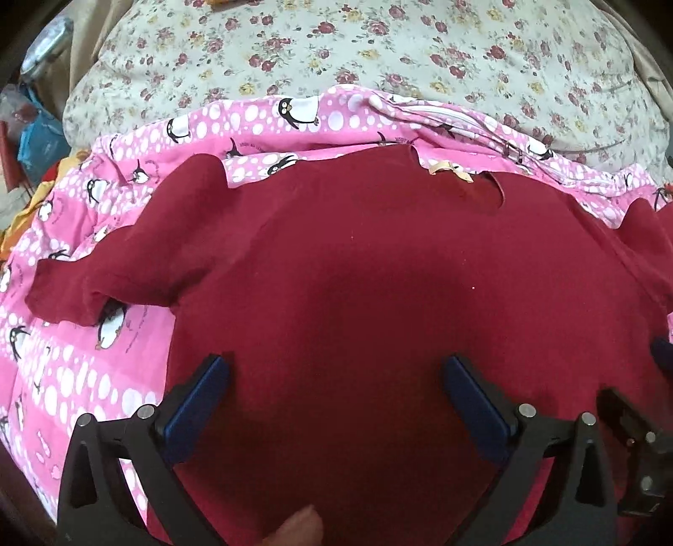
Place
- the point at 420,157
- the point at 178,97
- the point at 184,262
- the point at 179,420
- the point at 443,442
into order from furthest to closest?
1. the point at 178,97
2. the point at 420,157
3. the point at 184,262
4. the point at 443,442
5. the point at 179,420

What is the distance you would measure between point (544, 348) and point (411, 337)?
7.5 centimetres

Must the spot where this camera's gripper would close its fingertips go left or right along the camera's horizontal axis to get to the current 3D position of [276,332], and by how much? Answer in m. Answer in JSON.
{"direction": "left", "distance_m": 0.027}

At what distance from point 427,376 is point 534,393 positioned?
0.056 meters

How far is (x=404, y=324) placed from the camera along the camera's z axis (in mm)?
116

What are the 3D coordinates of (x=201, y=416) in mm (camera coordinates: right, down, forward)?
(-49, 49, 75)

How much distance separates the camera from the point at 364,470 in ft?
0.257

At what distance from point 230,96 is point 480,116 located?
0.334m

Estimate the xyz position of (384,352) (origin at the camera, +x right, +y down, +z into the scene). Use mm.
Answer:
(21, 31, 108)

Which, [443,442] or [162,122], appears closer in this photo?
[443,442]

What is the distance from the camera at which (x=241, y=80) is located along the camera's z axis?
270mm

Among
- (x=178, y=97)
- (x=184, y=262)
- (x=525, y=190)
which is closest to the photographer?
(x=184, y=262)

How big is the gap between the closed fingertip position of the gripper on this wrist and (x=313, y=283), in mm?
36

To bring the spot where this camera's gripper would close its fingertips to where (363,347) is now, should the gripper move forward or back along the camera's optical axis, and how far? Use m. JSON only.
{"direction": "back", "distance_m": 0.021}

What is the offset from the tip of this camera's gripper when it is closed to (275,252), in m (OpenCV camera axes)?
(-0.035, -0.052, 0.018)

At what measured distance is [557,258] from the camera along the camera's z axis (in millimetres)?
137

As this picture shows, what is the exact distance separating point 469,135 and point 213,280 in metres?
0.305

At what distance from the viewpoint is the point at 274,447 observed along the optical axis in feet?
0.277

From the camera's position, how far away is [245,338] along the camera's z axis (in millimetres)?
112

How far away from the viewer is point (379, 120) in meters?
0.260

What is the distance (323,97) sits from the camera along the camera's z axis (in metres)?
0.234

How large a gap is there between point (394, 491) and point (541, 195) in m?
0.279

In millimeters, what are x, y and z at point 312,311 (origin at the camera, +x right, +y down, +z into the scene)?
(-11, 14, 122)

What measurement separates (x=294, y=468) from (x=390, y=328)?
7.4 centimetres

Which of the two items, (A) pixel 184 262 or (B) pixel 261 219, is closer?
(A) pixel 184 262

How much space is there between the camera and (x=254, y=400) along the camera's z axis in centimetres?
9.6

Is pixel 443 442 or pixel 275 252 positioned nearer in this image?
pixel 443 442
